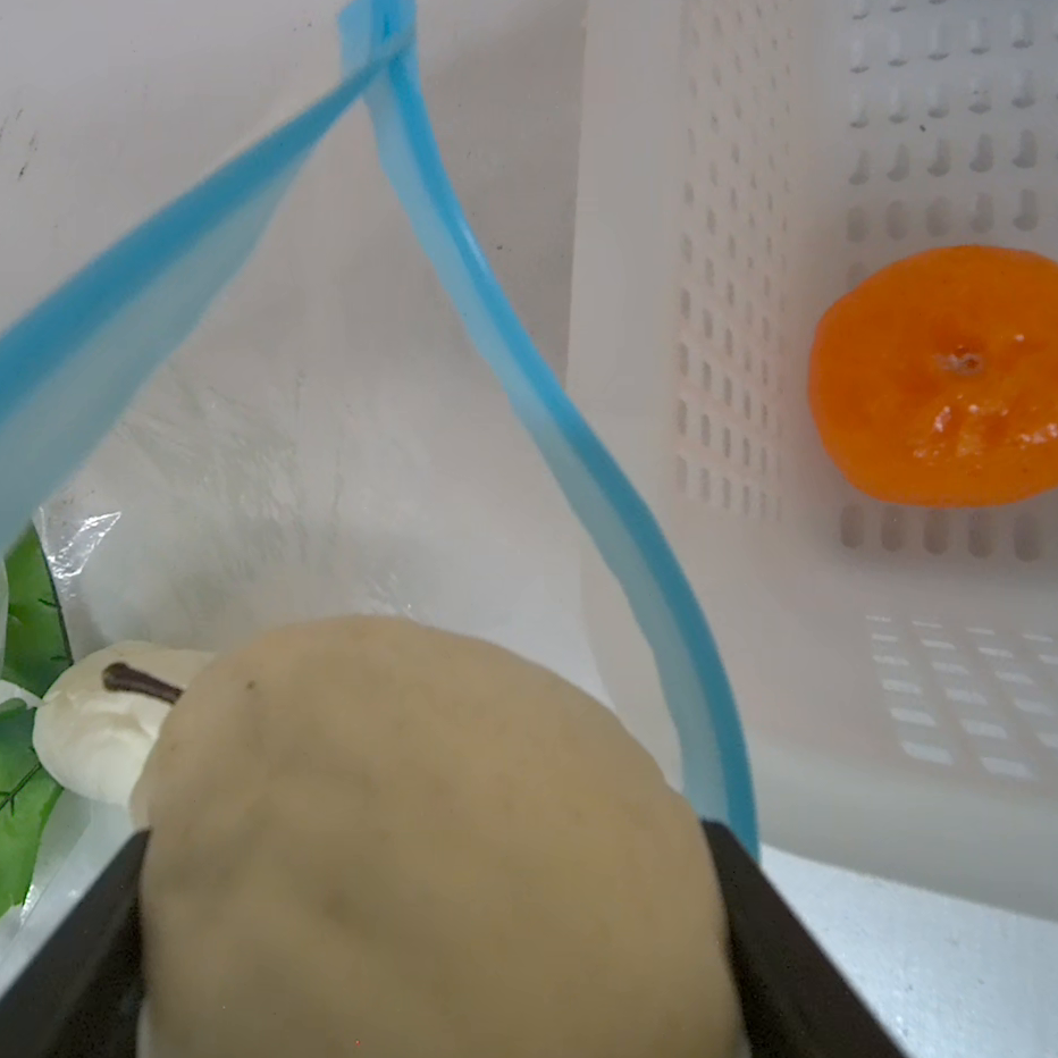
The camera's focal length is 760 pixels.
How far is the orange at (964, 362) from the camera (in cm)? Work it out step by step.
True size ≈ 5.3 cm
Endpoints: (960, 247), (971, 505)
Size in pixels = √((971 - 960)² + (505 - 247)²) = 258 px
Distance = focal length · true size / size in pixels = 760 · 5.3 / 258 = 15.6 cm
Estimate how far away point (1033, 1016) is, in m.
0.18
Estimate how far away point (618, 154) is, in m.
0.14
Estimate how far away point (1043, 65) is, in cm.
20.3
